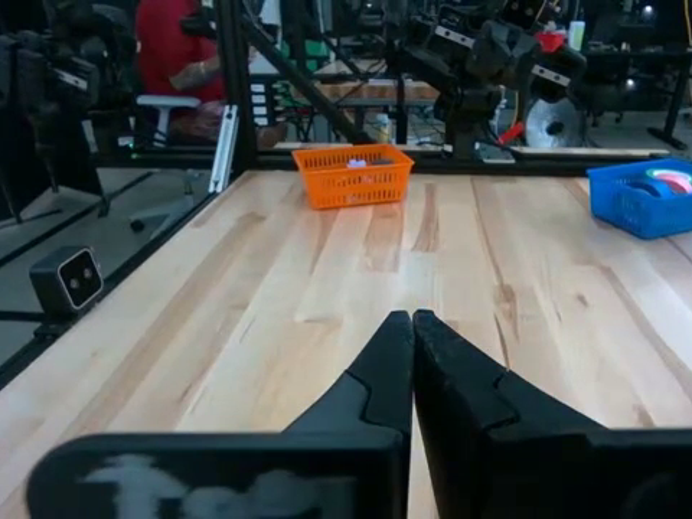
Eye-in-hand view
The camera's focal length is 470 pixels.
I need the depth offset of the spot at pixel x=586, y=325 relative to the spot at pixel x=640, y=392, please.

0.070 meters.

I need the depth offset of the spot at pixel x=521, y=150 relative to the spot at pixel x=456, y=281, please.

0.329 meters.

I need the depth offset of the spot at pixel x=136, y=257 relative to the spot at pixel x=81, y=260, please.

0.098 meters.

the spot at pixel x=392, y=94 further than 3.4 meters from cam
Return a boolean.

False

